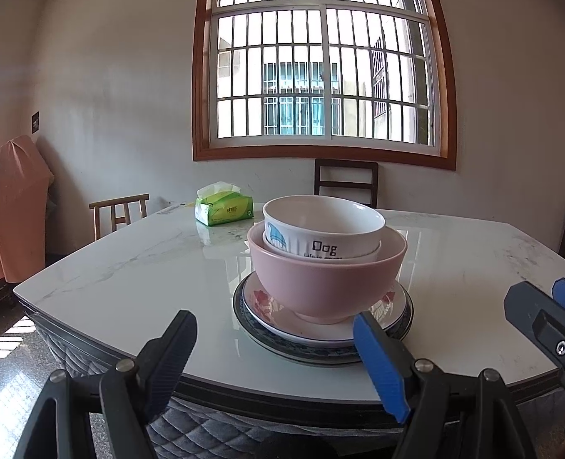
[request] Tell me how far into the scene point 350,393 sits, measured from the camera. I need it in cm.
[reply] 17.2
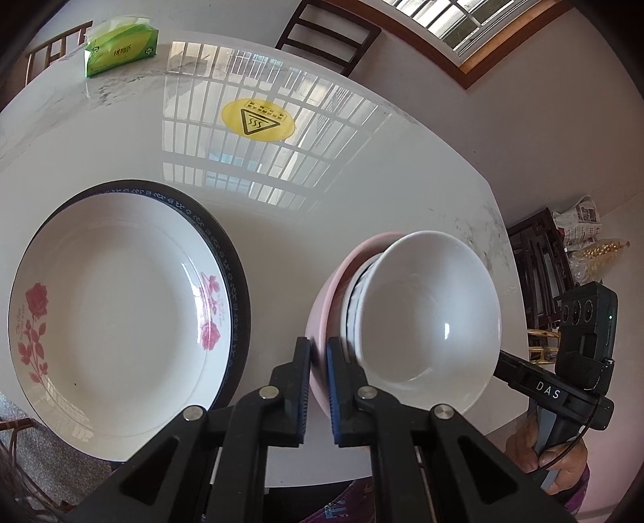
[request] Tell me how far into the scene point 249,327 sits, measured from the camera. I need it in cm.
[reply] 15.7
